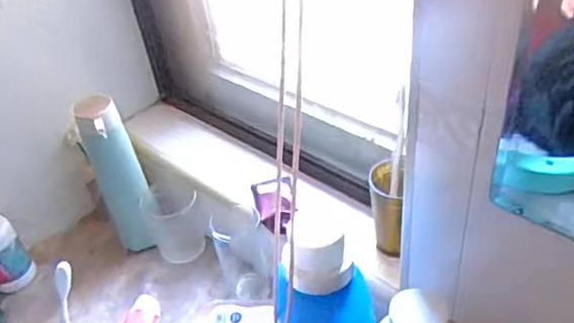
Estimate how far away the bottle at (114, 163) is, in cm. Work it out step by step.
Opposite edges: (87, 97), (148, 249)
Physical span ≈ 22.1 cm
Span in the image = sqrt((148 - 87)^2 + (249 - 97)^2) = 164 px
Focal length ≈ 580 px
Depth = focal length * physical span / span in the image = 580 * 22.1 / 164 = 78.2 cm
